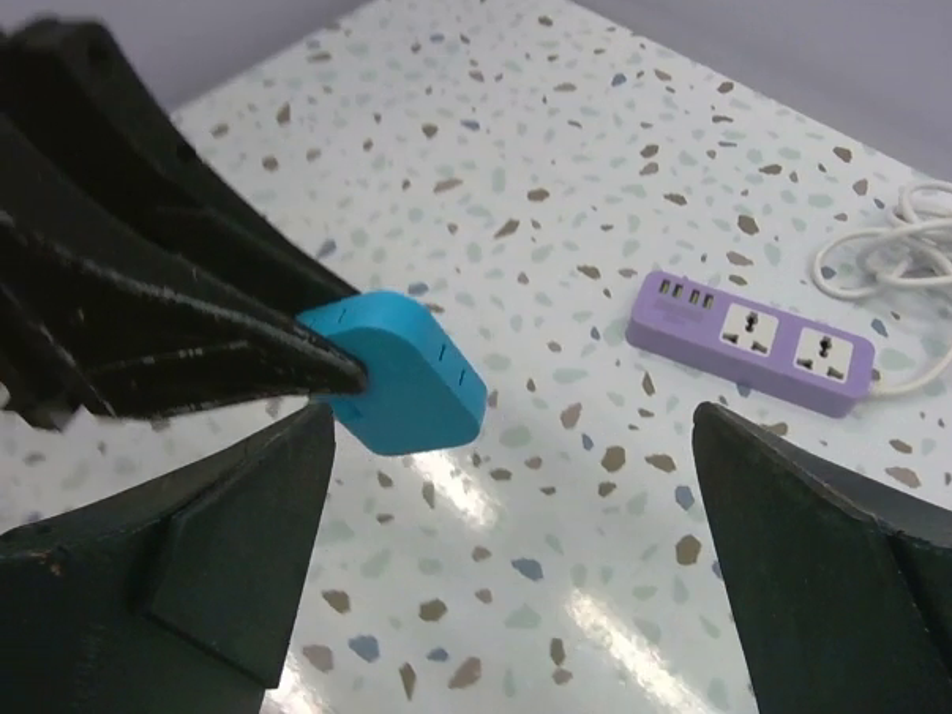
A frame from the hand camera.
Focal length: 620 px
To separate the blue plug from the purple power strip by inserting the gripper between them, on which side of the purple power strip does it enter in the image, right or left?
left

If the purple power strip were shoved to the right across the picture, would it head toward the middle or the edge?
the edge

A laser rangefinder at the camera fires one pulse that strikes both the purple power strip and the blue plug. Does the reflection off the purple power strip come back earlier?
no

